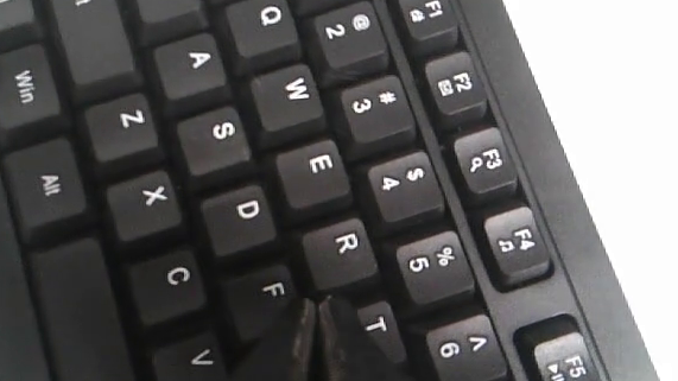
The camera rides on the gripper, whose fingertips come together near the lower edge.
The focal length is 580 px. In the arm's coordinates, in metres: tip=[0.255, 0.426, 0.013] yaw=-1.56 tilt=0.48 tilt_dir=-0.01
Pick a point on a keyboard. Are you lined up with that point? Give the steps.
Keyboard: at (189, 139)
Where the gripper would land: (315, 367)
Gap right in the picture ≈ -0.029 m
Gap up in the picture ≈ 0.049 m
Picture right, in the arm's axes = (cos(yaw), sin(yaw)) = (cos(-1.56), sin(-1.56)) = (0.011, -1.000)
Picture up, in the arm's axes = (-sin(yaw), cos(yaw)) = (1.000, 0.011)
Move = gap right × picture right + gap up × picture up = -0.029 × (0.011, -1.000) + 0.049 × (1.000, 0.011) = (0.049, 0.030) m
New position = tip + move = (0.255, 0.426) + (0.049, 0.030) = (0.304, 0.456) m
Distance to move = √(0.049² + 0.030²) = 0.057 m
Lined up (within 0.02 m)? 0.057 ≥ 0.02, so no
